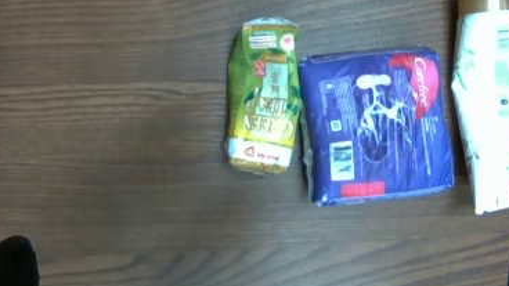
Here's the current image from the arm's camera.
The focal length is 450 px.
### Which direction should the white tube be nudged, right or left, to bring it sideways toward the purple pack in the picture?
Left

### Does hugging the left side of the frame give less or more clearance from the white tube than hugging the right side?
More

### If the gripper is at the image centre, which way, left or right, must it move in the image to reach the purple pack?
Right

